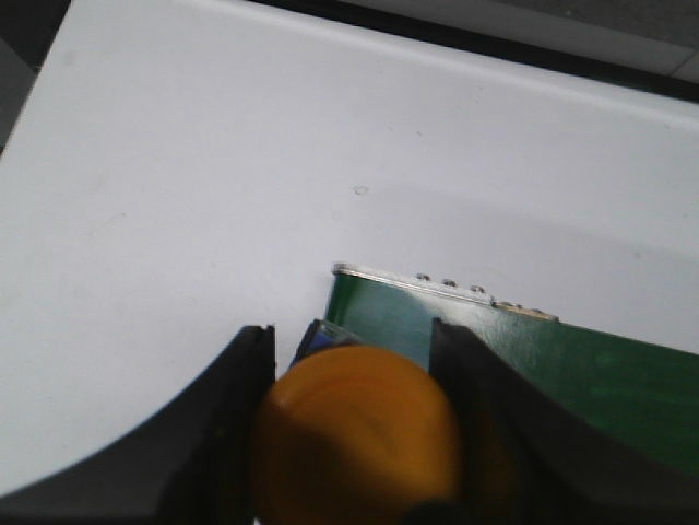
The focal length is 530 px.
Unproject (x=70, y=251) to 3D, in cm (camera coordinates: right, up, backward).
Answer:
(-17.3, -0.8, -33.4)

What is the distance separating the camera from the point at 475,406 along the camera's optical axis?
0.318 feet

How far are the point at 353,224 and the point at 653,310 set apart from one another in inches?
7.52

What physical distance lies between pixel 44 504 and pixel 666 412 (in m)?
0.268

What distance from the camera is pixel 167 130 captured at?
1.165 ft

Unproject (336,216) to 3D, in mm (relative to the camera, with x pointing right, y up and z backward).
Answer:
(-9, 14, -343)

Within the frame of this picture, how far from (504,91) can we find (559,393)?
207 mm

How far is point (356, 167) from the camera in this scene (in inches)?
13.82

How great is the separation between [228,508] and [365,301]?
177 mm

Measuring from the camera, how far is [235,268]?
33.3 cm

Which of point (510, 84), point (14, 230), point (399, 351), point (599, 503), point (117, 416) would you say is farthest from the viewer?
point (510, 84)

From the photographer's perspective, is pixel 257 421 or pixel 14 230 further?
pixel 14 230

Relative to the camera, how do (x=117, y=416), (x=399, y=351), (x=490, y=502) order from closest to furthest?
(x=490, y=502) → (x=399, y=351) → (x=117, y=416)

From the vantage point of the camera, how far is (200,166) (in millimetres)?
349

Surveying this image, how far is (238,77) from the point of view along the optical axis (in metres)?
0.366

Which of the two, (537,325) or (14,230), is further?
(14,230)

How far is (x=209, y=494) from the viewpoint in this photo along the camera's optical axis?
7.6cm

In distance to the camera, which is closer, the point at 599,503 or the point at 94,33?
the point at 599,503

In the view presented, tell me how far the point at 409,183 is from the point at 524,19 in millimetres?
122

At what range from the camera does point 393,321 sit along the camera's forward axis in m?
0.259

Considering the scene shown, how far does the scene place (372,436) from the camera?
0.096 m

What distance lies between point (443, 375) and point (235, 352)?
0.046 m

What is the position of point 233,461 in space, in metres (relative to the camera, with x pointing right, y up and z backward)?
(-0.020, -0.037, -0.090)
